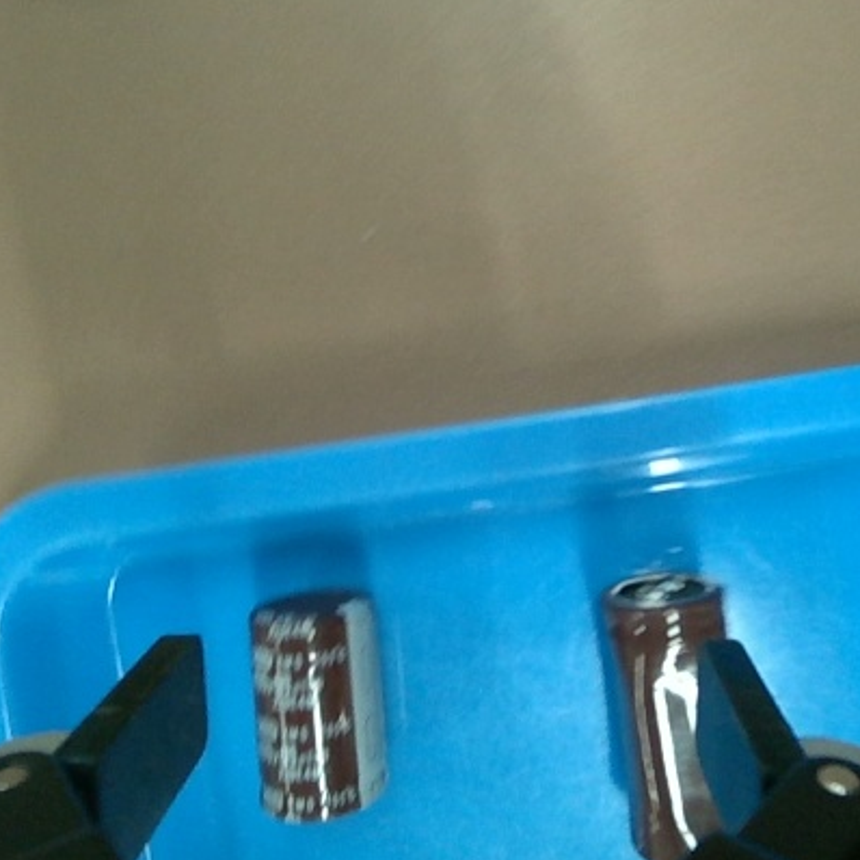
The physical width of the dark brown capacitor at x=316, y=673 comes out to 2.8 cm.
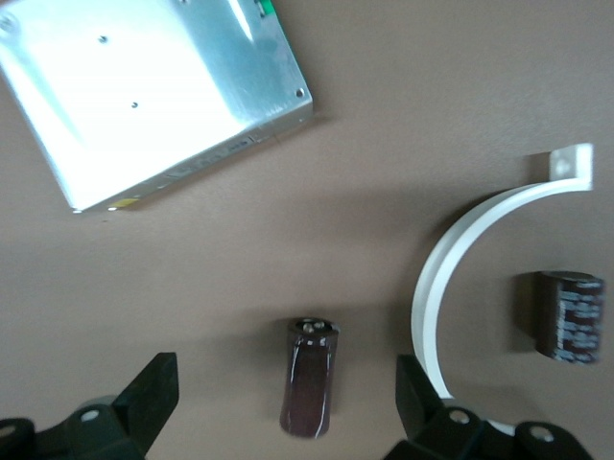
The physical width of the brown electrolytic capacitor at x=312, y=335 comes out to 2.5 cm.
